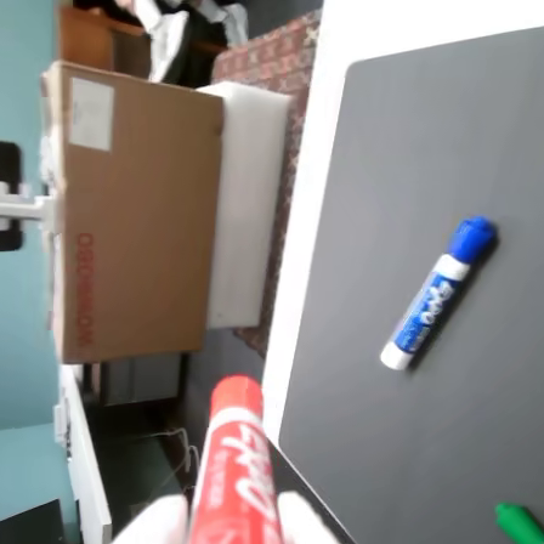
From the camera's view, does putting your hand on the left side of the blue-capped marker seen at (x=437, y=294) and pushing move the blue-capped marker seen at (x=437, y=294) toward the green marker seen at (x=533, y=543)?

Yes

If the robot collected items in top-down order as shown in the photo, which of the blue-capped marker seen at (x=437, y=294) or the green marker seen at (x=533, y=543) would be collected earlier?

The blue-capped marker

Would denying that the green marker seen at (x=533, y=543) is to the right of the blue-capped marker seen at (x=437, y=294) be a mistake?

Yes

